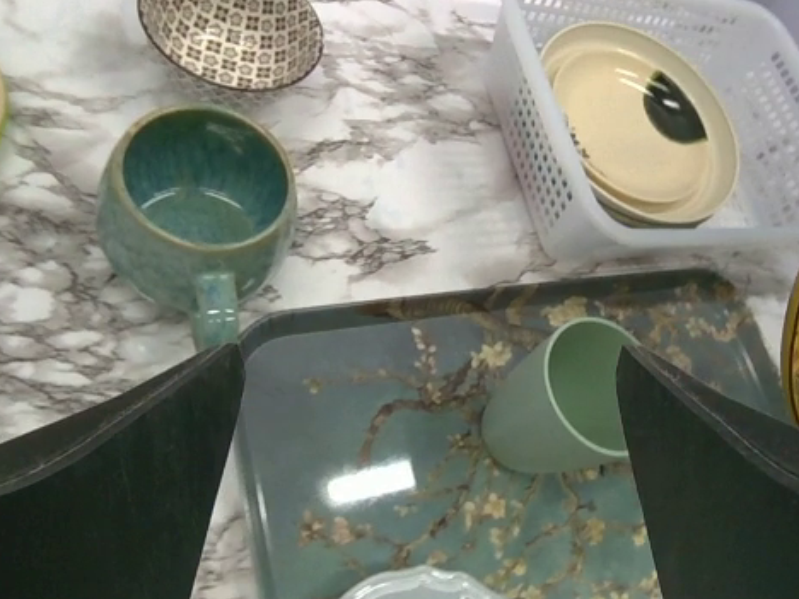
| width of the dark teal mug (mm) | 101 |
| farthest of the pale green cup located at (552, 413) and the speckled bowl located at (226, 21) | speckled bowl |
